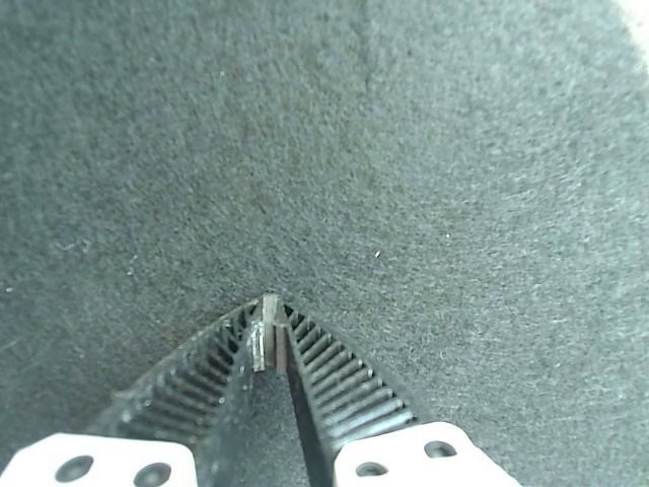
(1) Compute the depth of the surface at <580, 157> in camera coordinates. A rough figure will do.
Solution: Around 0.12m.
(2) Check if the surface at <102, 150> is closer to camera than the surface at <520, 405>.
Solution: yes
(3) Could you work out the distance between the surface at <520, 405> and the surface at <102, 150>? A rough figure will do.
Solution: About 0.13m.
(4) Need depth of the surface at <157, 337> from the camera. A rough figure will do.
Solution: It's about 0.12m away.
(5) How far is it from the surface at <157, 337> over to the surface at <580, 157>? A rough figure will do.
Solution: Roughly 0.12m in a straight line.
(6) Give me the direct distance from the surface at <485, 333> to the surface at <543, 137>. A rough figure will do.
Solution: roughly 0.06m
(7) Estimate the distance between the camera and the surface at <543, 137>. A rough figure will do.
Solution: 0.12m, roughly.
